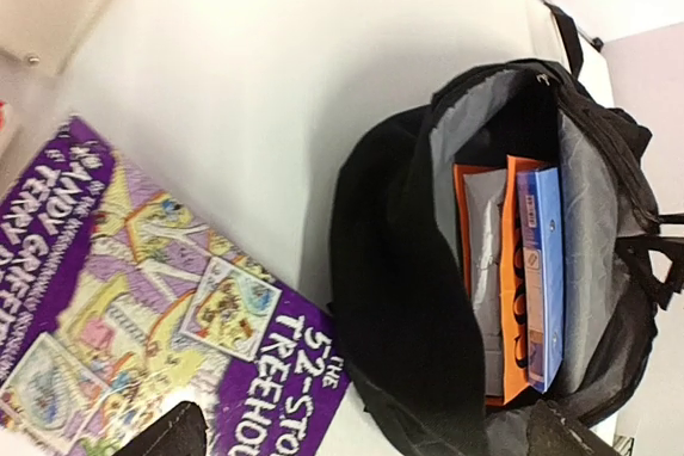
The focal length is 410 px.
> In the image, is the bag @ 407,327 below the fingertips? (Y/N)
N.
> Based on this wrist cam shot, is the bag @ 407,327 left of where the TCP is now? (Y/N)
N.
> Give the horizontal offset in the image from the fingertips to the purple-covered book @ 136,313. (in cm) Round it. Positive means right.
-10
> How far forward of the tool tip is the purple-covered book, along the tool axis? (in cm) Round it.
6
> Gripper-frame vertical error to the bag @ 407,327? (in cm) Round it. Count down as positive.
4
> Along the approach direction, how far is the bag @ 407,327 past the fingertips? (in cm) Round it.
8
